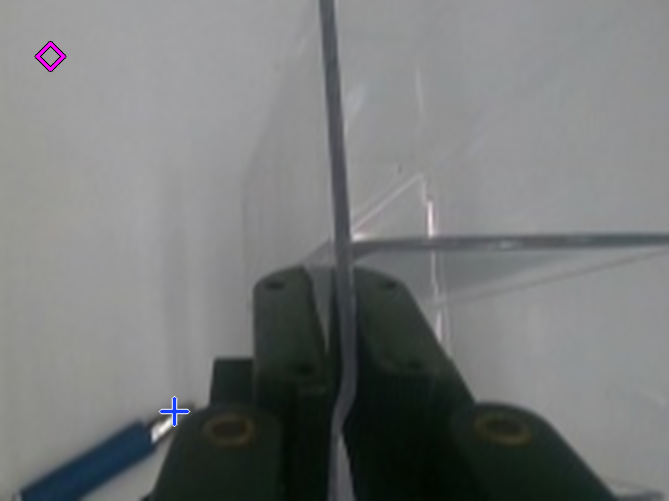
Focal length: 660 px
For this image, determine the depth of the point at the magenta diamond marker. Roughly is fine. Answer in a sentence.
The distance between the camera and the point at the magenta diamond marker comes out to 210 mm.
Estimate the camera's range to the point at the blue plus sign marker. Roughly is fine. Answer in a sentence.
The point at the blue plus sign marker is at a depth of 200 mm.
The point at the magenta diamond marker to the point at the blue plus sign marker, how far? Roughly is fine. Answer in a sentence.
Measured in 3D, the distance from the point at the magenta diamond marker to the point at the blue plus sign marker is 123 mm.
